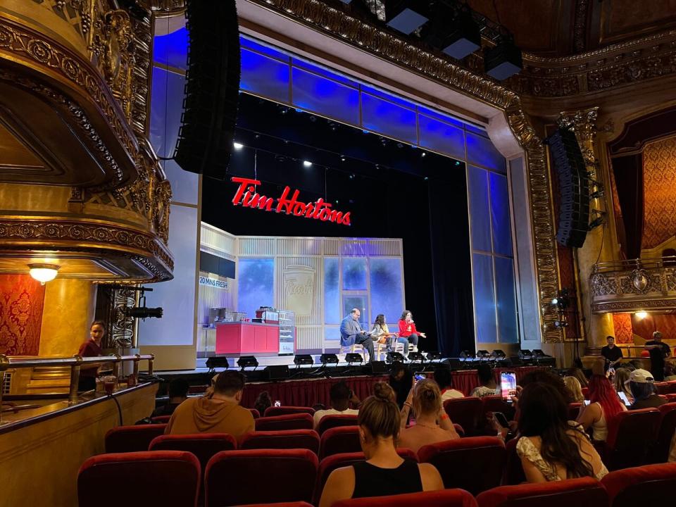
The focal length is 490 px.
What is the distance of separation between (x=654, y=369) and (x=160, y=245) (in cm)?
898

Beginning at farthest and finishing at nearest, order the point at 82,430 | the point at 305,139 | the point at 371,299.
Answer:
the point at 371,299 > the point at 305,139 > the point at 82,430

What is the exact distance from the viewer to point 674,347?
43.1ft

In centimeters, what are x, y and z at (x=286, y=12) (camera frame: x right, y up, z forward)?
(-99, 466, 948)

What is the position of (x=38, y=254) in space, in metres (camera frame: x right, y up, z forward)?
(-3.22, -0.01, 5.28)

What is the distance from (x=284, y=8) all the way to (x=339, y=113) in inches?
100.0

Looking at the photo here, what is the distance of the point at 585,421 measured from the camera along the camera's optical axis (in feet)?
11.6

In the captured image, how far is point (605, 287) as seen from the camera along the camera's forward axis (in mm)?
12406

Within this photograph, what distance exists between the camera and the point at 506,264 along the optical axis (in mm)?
14281

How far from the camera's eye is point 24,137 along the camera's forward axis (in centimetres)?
378

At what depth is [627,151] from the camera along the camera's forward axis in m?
14.1

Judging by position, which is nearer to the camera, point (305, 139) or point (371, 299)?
point (305, 139)

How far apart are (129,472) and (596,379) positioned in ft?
10.6

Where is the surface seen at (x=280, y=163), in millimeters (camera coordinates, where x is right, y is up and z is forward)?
(-1574, 2463, 13469)

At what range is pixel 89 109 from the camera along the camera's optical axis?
3396mm

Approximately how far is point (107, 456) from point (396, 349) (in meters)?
10.1

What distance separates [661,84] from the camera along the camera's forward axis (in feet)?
43.0

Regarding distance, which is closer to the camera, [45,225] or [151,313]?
[45,225]

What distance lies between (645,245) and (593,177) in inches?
161

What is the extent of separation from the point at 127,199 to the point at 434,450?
14.3ft

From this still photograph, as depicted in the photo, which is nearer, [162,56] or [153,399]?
[153,399]

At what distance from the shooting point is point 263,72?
10.1 meters

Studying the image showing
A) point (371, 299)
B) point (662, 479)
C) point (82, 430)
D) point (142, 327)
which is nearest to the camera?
point (662, 479)
